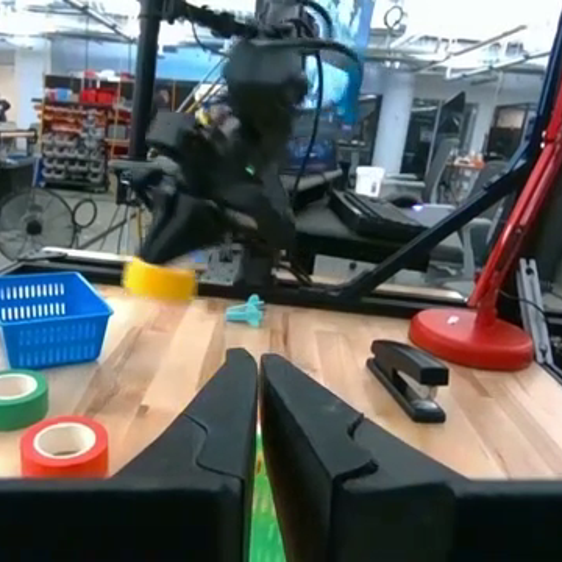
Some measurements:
The horizontal direction the stapler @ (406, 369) must move in the image to reach the orange-red tape roll @ (63, 444) is left.
The way the blue basket @ (53, 328) must go, vertically in the frame, to land at the orange-red tape roll @ (63, 444) is down.
In this picture, the stapler is positioned, with respect to the blue basket @ (53, 328), to the right.
As seen in the photo, from the green tape roll @ (8, 391) the gripper is off to the right.
